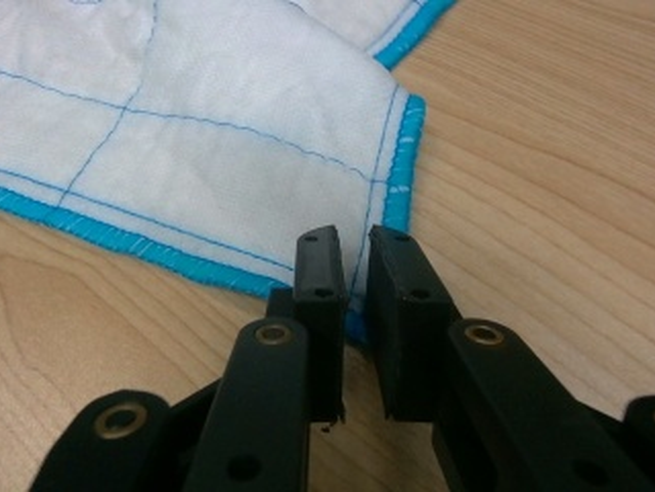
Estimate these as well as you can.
Of point [23, 429] and point [226, 21], which is a longer way from the camera? Answer: Point [226, 21].
Please estimate how far point [138, 322] lies from point [455, 99]. I need it in inches. Roughly is fine. Answer: Roughly 5 inches.
From the camera's point of view, is point [455, 99] more than 3 inches away? Return a boolean. Answer: True
